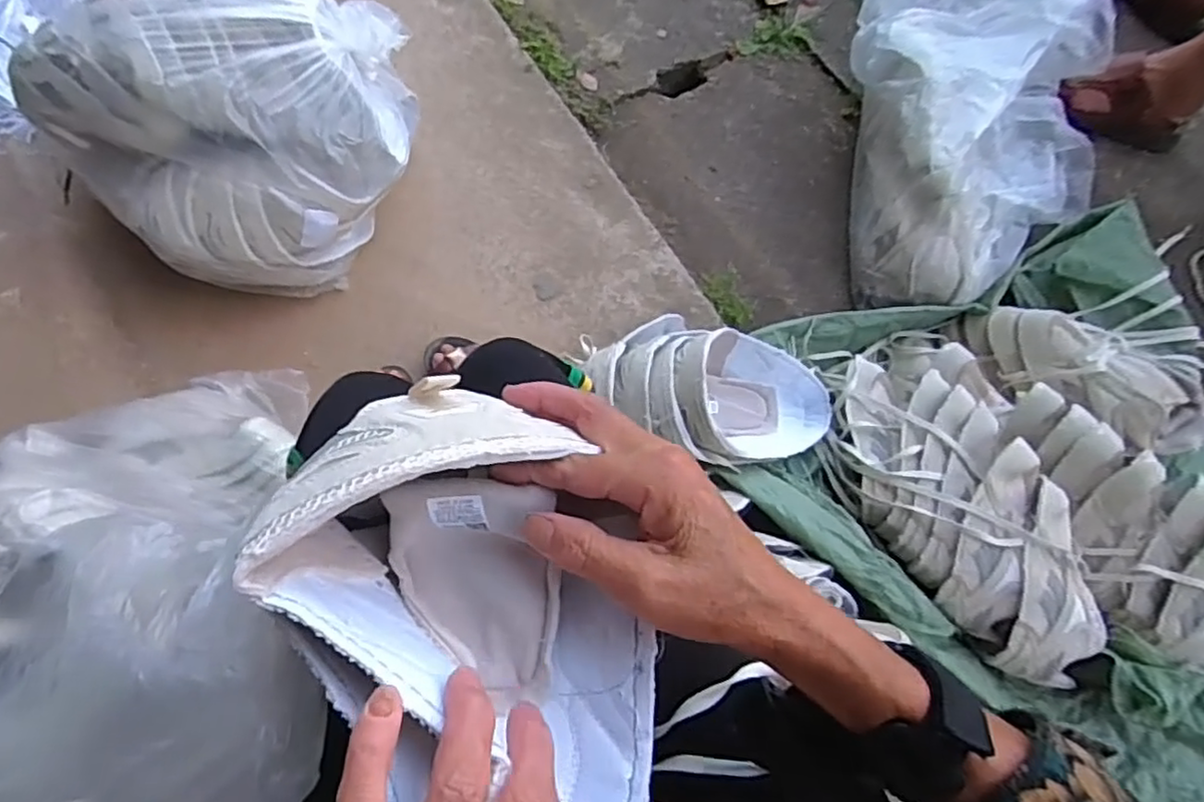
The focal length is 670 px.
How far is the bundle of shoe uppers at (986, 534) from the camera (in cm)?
63.4
